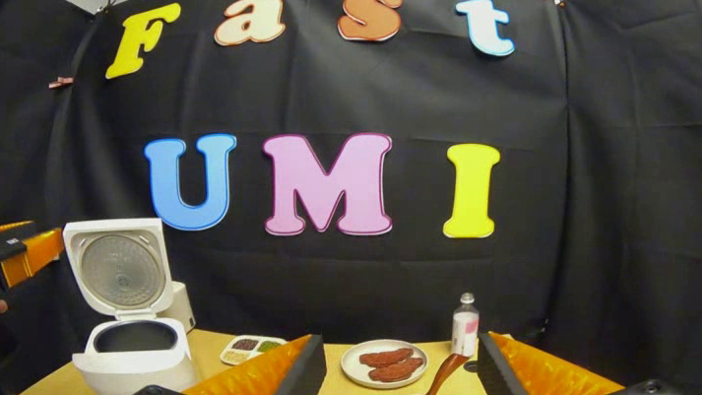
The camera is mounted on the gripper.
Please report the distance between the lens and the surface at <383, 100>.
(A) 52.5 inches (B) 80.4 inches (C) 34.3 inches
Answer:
(C)
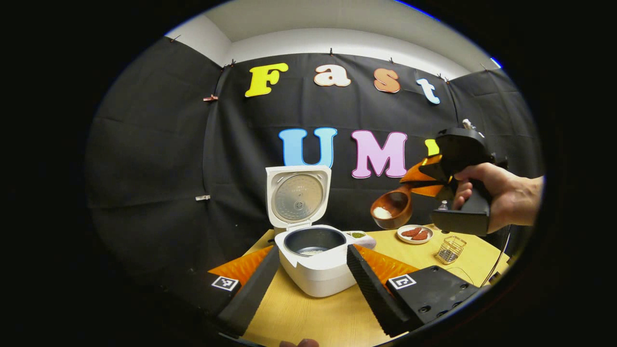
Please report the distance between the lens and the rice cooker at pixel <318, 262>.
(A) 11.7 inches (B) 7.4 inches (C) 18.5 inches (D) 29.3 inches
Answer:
(A)
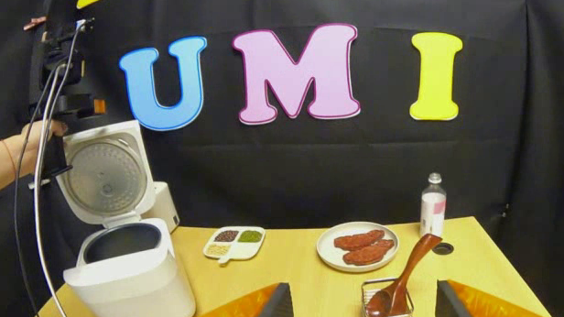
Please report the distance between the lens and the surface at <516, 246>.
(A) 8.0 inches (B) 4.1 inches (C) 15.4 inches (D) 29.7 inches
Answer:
(D)
